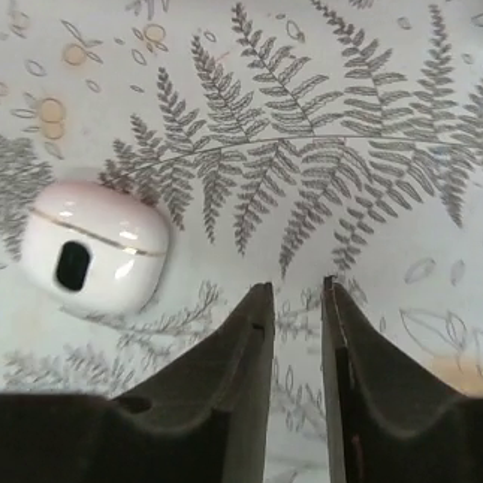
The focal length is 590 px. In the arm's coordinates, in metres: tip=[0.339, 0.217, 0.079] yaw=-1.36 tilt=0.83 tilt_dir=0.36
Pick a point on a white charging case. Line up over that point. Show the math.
White charging case: pixel (94, 248)
Spot straight below the gripper: (330, 263)
Error right in the image ≈ -0.081 m
Error up in the image ≈ 0.006 m
Image right, in the arm's axes = (cos(yaw), sin(yaw)) = (cos(-1.36), sin(-1.36)) = (0.209, -0.978)
Image up, in the arm's axes = (-sin(yaw), cos(yaw)) = (0.978, 0.209)
Move = error right × image right + error up × image up = -0.081 × (0.209, -0.978) + 0.006 × (0.978, 0.209) = (-0.011, 0.080) m
Target = tip + move = (0.339, 0.217) + (-0.011, 0.080) = (0.328, 0.297) m
Distance to move = √((-0.011)² + 0.080²) = 0.081 m
Lined up already (within 0.02 m)? 0.081 ≥ 0.02, so no
